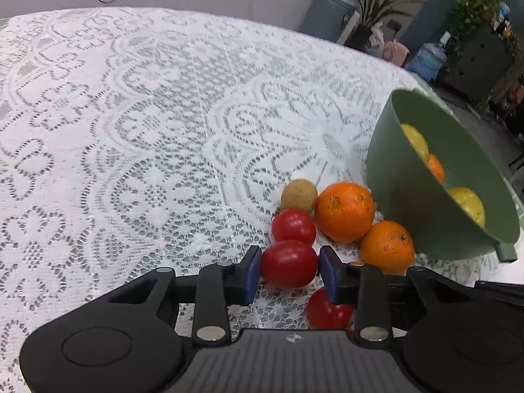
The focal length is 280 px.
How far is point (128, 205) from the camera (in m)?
0.157
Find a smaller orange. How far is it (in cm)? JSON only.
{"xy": [387, 245], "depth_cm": 19.0}
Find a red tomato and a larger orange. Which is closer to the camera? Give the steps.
Red tomato: pixel (289, 263), depth ~ 13.9 cm
Larger orange: pixel (345, 211), depth ~ 19.1 cm
Compare the depths: 13.9 < 19.1
Closer: red tomato
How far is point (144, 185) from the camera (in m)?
0.171
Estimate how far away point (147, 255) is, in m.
0.145
